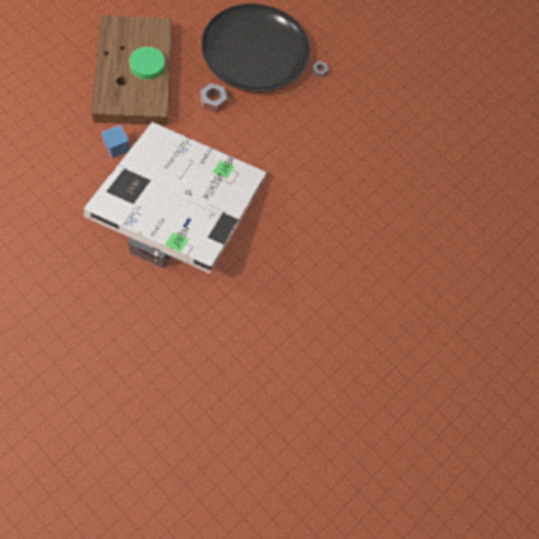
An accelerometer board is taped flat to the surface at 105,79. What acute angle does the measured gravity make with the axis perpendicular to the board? approx. 0 deg
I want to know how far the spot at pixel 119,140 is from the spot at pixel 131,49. approx. 149mm
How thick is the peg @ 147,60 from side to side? approx. 45mm
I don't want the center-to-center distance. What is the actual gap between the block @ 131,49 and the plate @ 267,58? approx. 41mm
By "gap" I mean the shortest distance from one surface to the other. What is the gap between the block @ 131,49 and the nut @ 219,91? approx. 42mm
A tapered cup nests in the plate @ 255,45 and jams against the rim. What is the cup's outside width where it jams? approx. 149mm
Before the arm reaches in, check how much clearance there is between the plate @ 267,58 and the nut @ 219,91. approx. 8mm
